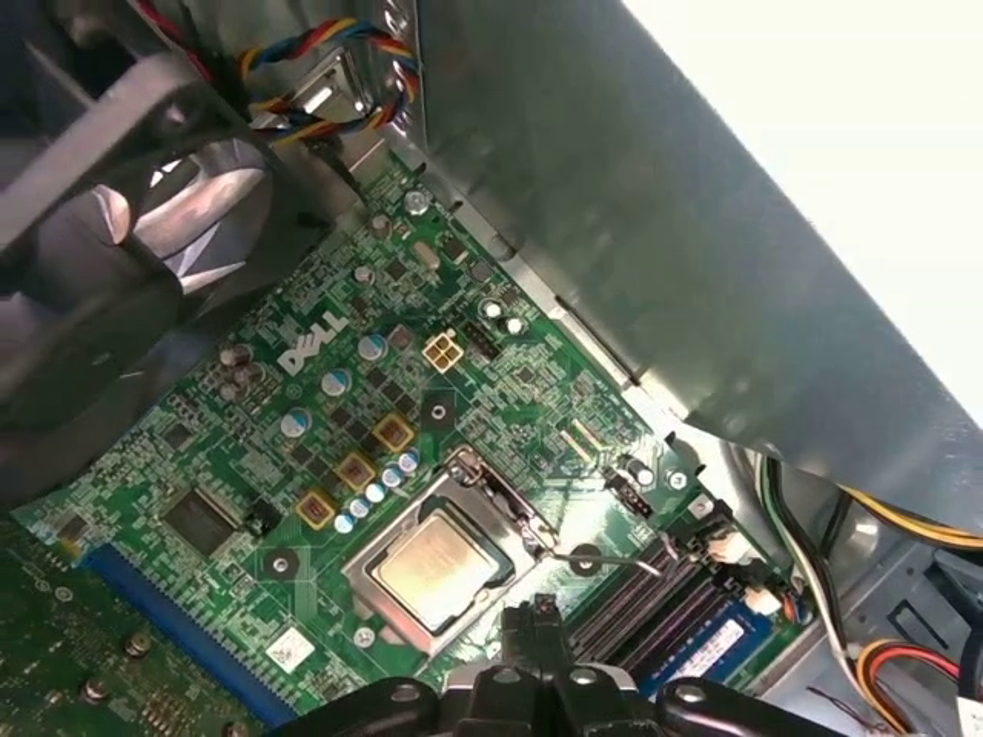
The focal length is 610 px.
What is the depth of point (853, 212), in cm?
7.0
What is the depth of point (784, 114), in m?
0.068
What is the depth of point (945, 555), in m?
0.232
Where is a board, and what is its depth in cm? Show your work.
Pixel: (524, 398)
Endpoints: (216, 639), (552, 322)
Apparent size = √((552 - 216)² + (639 - 322)²) = 462 px
Physical size ≈ 15.9 cm
Depth = focal length × physical size / apparent size = 610 × 15.9 / 462 = 21.0 cm
